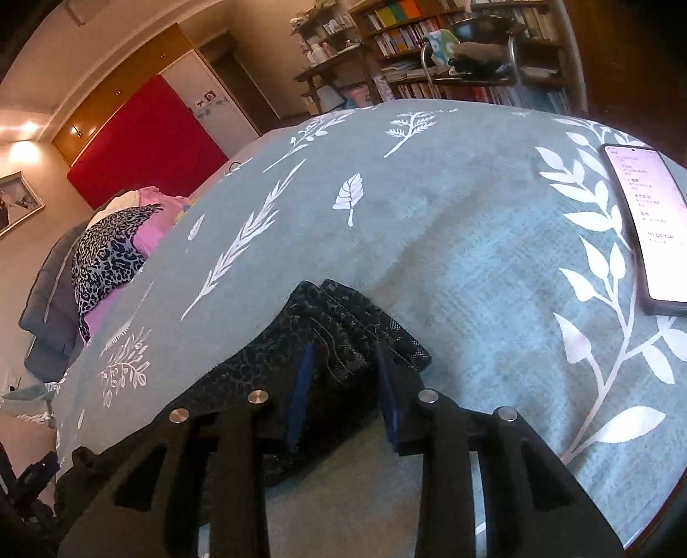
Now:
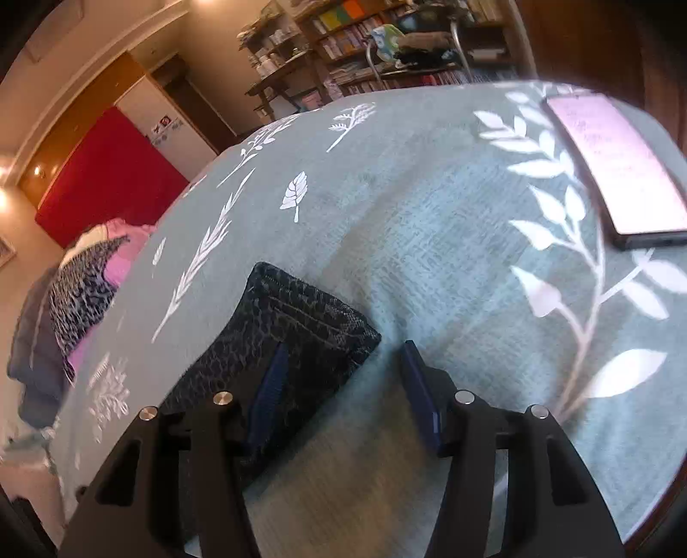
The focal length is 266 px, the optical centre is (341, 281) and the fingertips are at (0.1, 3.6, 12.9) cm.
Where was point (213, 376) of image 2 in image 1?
[242, 380]
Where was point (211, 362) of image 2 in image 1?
[242, 366]
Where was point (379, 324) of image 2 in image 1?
[432, 346]
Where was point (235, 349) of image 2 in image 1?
[269, 358]
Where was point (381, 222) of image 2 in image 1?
[442, 247]
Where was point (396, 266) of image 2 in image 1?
[456, 295]
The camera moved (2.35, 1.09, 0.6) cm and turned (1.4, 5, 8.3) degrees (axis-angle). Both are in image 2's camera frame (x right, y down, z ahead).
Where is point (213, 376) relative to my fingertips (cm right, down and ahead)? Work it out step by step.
Same point in image 1: (242, 380)
Lens distortion: too large to triangulate
Depth by eye ≈ 15.8 cm
Right of the camera ≈ -8.7 cm
Down from the camera ≈ 6.4 cm
Offset = (right, down, depth) - fingertips = (-8.7, 6.4, 15.8) - (0.1, 3.6, 12.9) = (-8.8, 2.8, 2.9) cm
Between the fingers? no
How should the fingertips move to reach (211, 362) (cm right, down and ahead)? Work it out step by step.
Same point in image 1: (242, 366)
Lens distortion: too large to triangulate
Depth by eye ≈ 16.6 cm
Right of the camera ≈ -9.2 cm
Down from the camera ≈ 5.7 cm
Offset = (right, down, depth) - fingertips = (-9.2, 5.7, 16.6) - (0.1, 3.6, 12.9) = (-9.3, 2.1, 3.7) cm
Between the fingers? no
